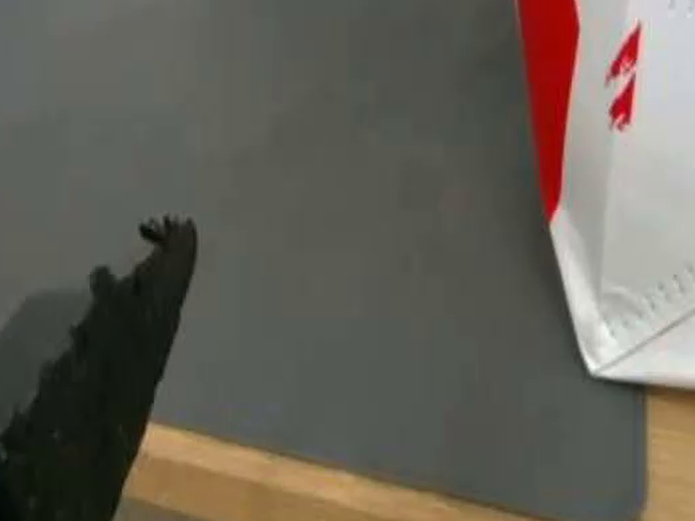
the spot at (71, 178) vs the spot at (217, 311) closest - the spot at (217, 311)
the spot at (106, 77) camera distance - 436 mm
the spot at (8, 287) or the spot at (577, 161) farther away - the spot at (8, 287)
the spot at (490, 177) behind the spot at (360, 382) (depth) - 75 mm
true distance the spot at (360, 382) to the spot at (490, 177) - 117 mm
estimated 3D distance, the spot at (71, 178) to the spot at (217, 311) - 132 mm
